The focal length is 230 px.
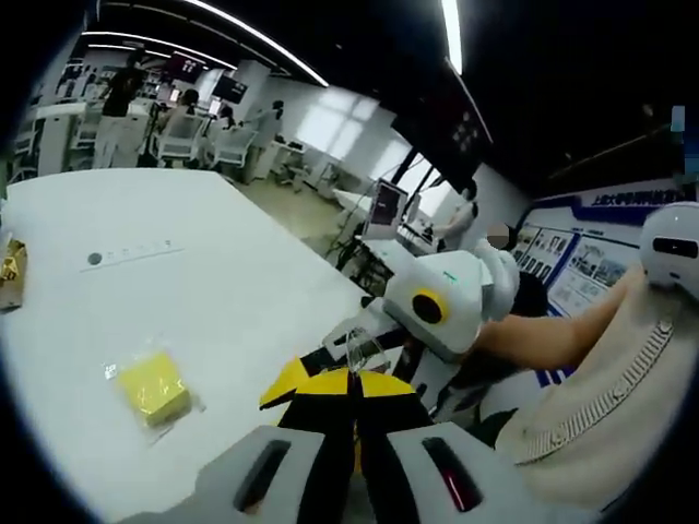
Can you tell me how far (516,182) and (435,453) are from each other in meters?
4.903

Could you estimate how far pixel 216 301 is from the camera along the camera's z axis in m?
0.412

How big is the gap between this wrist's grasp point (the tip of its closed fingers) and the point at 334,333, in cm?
5.2

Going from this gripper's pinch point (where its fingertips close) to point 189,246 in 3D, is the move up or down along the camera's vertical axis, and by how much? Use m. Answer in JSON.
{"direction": "up", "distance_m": 0.092}

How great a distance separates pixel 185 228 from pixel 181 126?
2268 mm

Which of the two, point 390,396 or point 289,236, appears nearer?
point 390,396

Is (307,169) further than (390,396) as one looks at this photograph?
Yes

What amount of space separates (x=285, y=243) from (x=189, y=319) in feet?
1.566

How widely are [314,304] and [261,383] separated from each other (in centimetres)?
28.7

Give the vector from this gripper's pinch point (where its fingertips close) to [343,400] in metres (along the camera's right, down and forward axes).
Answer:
(-0.002, 0.002, -0.047)

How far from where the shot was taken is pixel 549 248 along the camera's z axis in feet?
6.717

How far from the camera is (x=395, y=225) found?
1.099 meters

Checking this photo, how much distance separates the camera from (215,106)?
2.418 meters

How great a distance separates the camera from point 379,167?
441.9 cm

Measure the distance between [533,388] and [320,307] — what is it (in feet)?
5.899

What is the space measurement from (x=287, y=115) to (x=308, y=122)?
66.6 cm

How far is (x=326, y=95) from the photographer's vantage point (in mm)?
4361

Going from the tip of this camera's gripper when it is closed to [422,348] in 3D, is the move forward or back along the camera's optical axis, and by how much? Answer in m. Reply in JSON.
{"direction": "forward", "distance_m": 0.038}

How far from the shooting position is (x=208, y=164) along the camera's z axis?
246.7 cm

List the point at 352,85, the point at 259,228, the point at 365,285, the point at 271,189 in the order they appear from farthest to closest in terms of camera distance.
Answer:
the point at 352,85 → the point at 271,189 → the point at 365,285 → the point at 259,228

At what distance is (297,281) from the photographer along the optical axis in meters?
0.637

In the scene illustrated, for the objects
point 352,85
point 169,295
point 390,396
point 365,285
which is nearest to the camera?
point 390,396

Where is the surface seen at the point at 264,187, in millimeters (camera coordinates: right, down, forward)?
(-1578, -1316, 3691)

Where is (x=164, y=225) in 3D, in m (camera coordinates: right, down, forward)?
(-0.529, -0.103, 0.475)

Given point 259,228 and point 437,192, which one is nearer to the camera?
point 259,228

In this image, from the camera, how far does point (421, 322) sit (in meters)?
0.148

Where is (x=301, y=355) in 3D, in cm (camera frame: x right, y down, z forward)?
(-10.6, 18.5, 42.8)
